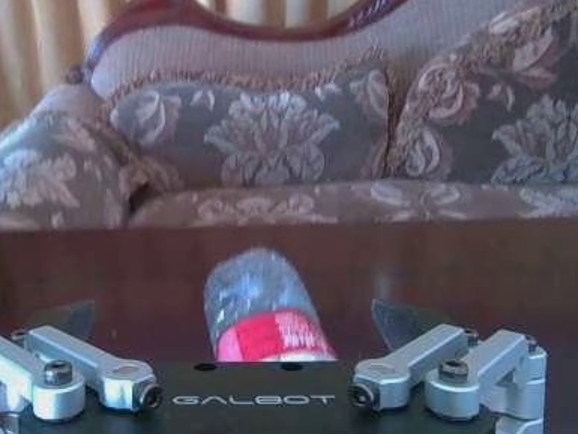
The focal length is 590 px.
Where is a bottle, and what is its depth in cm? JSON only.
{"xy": [261, 310], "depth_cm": 31.3}
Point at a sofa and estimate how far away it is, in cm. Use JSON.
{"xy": [353, 114], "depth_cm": 140.3}
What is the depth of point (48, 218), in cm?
104.1
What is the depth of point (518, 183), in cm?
133.8
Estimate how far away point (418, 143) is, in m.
1.38
